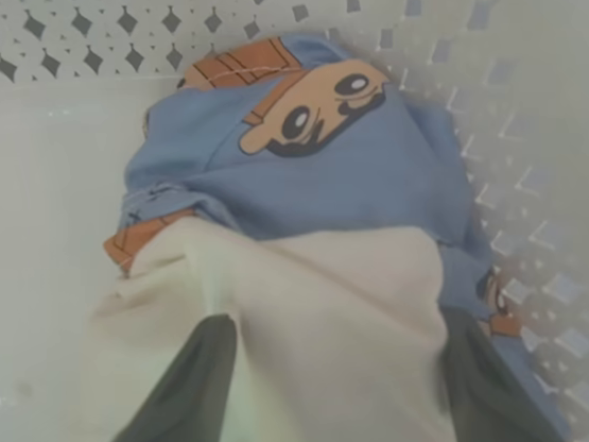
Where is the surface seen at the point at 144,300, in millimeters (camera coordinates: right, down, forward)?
(-34, 18, 122)

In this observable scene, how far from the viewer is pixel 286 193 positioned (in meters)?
0.131

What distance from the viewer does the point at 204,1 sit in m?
0.153

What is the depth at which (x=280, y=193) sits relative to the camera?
13.2cm

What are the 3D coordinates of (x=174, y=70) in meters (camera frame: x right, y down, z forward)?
(-0.038, -0.048, 0.180)

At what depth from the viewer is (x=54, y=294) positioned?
189 millimetres

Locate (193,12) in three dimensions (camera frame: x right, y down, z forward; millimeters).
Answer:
(-28, -59, 157)

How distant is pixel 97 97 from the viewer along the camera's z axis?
0.607 feet

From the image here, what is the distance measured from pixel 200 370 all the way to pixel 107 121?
12.8 cm

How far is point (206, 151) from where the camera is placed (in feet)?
0.472

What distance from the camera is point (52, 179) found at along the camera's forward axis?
0.632 feet

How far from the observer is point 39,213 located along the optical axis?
192 mm

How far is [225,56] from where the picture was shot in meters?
0.165
